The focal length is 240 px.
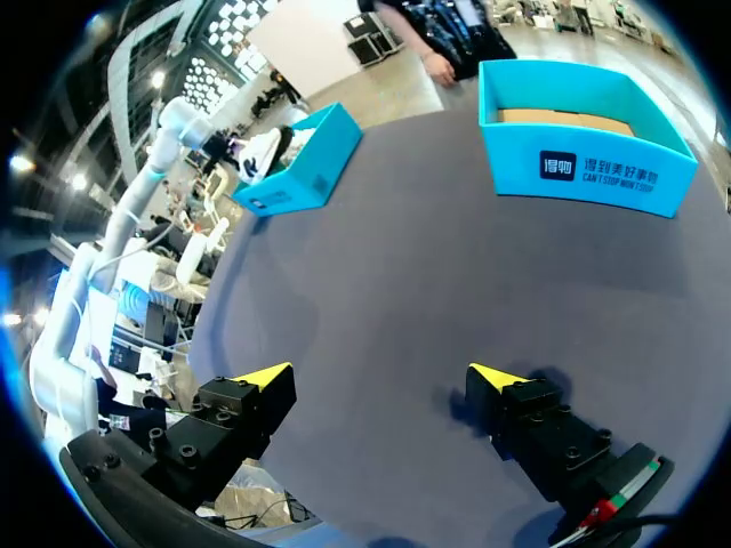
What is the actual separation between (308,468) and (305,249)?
0.47m

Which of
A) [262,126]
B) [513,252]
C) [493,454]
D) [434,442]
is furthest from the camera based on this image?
[262,126]

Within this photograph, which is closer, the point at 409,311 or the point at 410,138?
the point at 409,311

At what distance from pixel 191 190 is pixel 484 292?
7.19 metres

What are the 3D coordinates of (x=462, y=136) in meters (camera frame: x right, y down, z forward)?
(0.181, -0.326, 0.450)

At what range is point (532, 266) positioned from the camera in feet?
0.94

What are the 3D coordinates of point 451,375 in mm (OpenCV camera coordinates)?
(92, 124, 289)

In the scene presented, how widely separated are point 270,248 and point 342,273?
317mm

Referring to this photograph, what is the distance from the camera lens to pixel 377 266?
1.373ft

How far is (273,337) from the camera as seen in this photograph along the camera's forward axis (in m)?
0.48

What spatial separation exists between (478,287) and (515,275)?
0.06 metres

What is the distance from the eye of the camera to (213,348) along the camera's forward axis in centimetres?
62.4

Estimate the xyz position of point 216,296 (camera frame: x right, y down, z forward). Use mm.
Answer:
(-615, 58, 741)

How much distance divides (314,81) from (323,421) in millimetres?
6343

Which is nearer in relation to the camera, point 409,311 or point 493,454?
point 493,454

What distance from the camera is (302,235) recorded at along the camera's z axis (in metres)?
0.57

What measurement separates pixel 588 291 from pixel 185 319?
404.2 cm

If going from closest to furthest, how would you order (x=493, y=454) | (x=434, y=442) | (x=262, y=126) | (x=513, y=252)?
(x=493, y=454) < (x=434, y=442) < (x=513, y=252) < (x=262, y=126)

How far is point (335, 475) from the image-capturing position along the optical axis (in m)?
0.29

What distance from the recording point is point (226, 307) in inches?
25.87

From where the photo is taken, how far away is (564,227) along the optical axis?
0.28 meters

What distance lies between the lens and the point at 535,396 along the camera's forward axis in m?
0.06

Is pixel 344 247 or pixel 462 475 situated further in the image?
pixel 344 247
